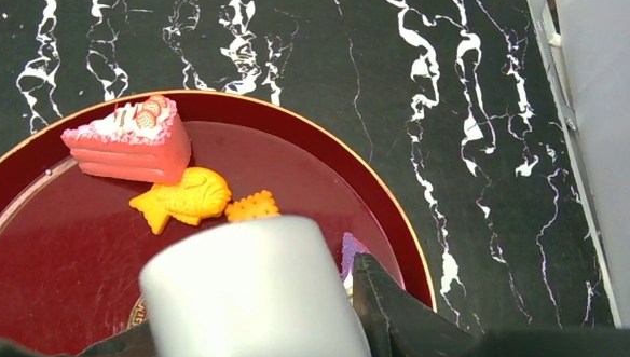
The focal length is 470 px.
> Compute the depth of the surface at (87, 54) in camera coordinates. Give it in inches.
13.6 in
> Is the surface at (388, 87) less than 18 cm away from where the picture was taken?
No
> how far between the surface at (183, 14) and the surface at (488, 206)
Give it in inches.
10.5 in
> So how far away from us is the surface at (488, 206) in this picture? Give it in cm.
32.9 cm
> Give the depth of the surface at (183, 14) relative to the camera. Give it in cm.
36.4 cm
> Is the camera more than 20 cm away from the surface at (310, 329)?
No
